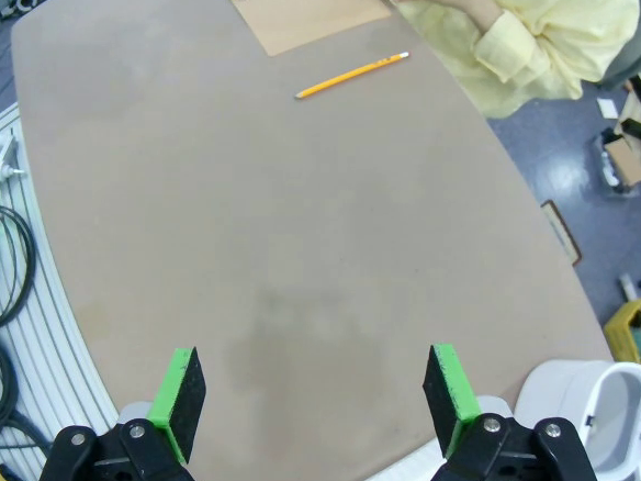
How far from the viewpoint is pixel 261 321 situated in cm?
43.3

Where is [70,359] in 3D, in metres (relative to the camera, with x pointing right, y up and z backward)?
(-0.397, -0.188, -0.529)

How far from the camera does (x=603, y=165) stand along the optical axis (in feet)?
4.851

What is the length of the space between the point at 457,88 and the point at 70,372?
72.8 cm

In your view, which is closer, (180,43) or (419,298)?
(419,298)

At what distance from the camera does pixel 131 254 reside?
43.6 centimetres

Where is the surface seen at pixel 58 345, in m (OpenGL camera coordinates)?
(-0.422, -0.168, -0.532)

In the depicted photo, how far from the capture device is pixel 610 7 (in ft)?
1.427

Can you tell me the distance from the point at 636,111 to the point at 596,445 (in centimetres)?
221.2

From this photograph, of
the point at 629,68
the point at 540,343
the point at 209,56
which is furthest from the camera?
the point at 629,68

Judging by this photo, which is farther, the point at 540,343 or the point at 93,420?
the point at 93,420

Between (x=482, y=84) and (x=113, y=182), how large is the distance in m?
0.693

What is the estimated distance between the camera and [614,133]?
4.966 ft

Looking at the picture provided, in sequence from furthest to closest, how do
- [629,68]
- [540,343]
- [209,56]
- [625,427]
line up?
[629,68] → [209,56] → [540,343] → [625,427]

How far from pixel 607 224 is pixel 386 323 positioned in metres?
1.644

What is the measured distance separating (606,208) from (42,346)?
6.794ft

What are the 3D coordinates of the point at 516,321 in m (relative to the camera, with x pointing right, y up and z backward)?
(0.246, -0.101, -0.454)

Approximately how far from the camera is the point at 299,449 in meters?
0.404

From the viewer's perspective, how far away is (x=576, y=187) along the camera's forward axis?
152.8 centimetres

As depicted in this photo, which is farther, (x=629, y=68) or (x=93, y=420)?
(x=629, y=68)

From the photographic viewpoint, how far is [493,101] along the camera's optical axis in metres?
0.761

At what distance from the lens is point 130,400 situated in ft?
1.310

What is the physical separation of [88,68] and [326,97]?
0.360m
